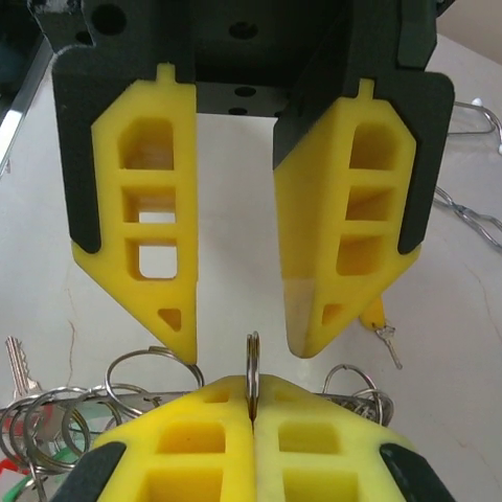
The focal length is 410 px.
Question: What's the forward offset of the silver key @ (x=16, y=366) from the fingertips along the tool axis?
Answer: Something like 9.4 centimetres.

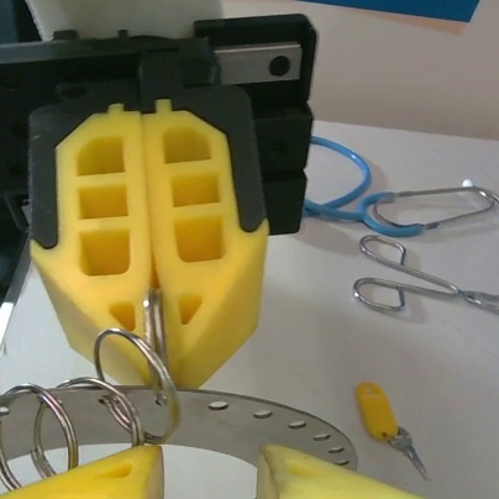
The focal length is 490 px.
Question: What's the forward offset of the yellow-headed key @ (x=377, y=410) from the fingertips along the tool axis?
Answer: Something like 20.5 centimetres.

